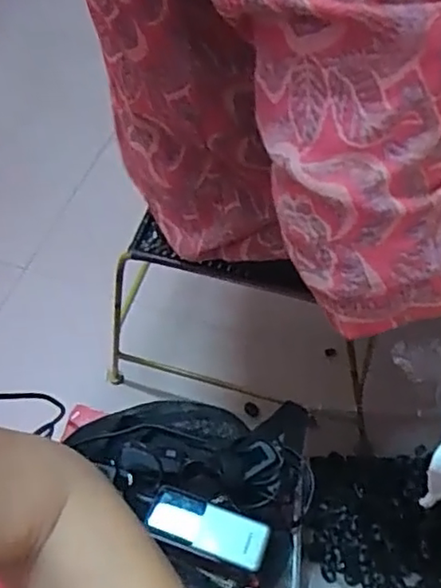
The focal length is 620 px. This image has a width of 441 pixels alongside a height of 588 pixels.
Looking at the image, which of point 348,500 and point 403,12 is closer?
point 403,12

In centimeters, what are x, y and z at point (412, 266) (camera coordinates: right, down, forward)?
(10.2, -1.4, 32.8)

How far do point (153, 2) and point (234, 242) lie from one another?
0.215m

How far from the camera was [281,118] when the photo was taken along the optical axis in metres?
0.325

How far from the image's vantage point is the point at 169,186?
22.22 inches

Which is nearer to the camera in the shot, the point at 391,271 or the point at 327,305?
the point at 391,271

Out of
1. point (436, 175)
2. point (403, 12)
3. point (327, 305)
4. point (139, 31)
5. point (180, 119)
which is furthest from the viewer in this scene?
point (180, 119)

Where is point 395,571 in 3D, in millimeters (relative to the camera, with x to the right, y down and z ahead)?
(220, 349, 773)

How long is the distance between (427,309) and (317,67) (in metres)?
0.149

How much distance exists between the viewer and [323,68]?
293 millimetres

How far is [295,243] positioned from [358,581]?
584 mm

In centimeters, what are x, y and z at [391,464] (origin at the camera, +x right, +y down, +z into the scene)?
(23.0, 23.0, 83.0)

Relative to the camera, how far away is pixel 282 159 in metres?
0.327

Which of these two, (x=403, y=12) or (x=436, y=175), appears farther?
(x=436, y=175)

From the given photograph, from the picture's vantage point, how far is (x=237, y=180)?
52.2cm

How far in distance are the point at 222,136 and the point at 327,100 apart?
0.195 meters

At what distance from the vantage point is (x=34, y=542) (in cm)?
29.5

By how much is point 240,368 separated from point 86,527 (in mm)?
684

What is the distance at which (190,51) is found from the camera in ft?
1.437

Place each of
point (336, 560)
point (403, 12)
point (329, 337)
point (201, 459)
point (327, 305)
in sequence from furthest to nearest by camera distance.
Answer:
point (329, 337) → point (336, 560) → point (201, 459) → point (327, 305) → point (403, 12)

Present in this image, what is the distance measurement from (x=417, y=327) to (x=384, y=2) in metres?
0.681

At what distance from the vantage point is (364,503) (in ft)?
2.666

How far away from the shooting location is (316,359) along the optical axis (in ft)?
3.114
